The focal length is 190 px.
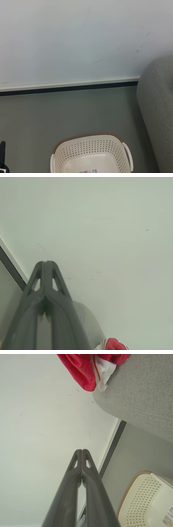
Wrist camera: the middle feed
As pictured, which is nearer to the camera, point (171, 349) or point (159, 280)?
point (159, 280)

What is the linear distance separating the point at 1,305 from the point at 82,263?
14.84 inches

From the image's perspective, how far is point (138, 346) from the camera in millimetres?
1153

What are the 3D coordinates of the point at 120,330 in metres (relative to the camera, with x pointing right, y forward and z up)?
(0.179, 1.060, -0.360)

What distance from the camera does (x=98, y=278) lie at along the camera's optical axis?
2.718 feet

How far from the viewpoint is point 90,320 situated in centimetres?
74.2

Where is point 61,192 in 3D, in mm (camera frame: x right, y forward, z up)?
(-79, 597, 229)

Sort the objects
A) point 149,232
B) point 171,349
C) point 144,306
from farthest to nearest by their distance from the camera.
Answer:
point 171,349 → point 144,306 → point 149,232

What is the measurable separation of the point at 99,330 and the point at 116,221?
42.8cm

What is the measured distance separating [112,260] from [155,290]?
25.1cm

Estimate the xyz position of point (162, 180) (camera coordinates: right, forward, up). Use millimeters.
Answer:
(223, 604, 246)

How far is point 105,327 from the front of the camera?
1.040 meters

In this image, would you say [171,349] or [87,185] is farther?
[171,349]

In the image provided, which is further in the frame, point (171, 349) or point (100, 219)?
point (171, 349)

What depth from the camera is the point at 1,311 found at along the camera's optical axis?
2.332 ft

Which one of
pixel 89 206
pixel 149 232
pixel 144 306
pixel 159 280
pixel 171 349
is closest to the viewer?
pixel 89 206

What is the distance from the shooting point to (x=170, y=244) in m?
0.743

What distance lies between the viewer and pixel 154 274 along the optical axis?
2.720 ft

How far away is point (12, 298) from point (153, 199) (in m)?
0.665

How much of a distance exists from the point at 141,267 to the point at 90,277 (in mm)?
206

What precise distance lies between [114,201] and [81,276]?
33.6cm

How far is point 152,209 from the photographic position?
659 millimetres

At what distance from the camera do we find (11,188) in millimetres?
569
